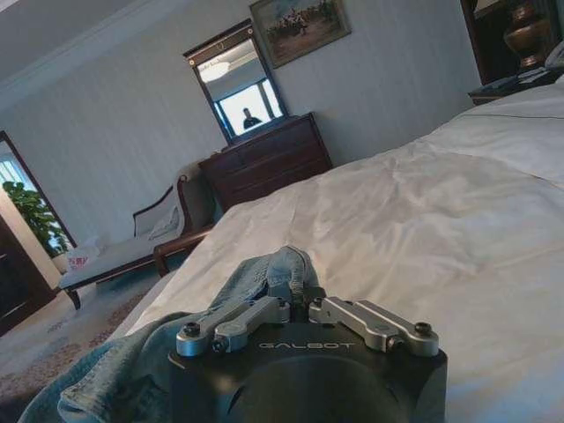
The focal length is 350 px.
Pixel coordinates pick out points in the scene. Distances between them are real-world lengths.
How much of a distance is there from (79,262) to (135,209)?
808 mm

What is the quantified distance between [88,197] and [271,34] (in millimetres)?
2746

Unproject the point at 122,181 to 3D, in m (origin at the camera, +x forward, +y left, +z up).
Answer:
(3.906, 1.756, 0.372)

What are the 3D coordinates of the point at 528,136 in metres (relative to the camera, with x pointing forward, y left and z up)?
(0.839, -0.617, 0.191)

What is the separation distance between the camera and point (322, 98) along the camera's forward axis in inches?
133.46

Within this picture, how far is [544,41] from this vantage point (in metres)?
1.93

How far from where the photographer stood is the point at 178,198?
312.6cm

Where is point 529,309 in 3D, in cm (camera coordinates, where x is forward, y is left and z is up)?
(43.5, -32.1, -12.2)

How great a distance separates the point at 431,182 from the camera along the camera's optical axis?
38.67 inches

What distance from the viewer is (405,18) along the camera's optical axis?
3092mm

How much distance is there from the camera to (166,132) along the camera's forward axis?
3.68 metres

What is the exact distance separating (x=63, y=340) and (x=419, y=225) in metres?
3.25

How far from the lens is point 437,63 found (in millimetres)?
3173

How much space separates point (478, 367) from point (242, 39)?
11.378ft

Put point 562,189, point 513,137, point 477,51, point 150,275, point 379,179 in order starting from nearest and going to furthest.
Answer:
point 562,189, point 513,137, point 379,179, point 477,51, point 150,275

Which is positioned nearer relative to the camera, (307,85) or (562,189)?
(562,189)

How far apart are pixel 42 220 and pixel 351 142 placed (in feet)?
13.96

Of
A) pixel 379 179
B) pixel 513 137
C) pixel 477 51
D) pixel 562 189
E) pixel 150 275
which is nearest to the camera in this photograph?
pixel 562 189

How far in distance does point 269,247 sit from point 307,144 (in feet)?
7.31

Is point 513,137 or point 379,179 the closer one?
point 513,137

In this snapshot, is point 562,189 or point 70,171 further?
point 70,171

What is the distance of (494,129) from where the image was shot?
1028 mm

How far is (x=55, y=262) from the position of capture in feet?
16.03
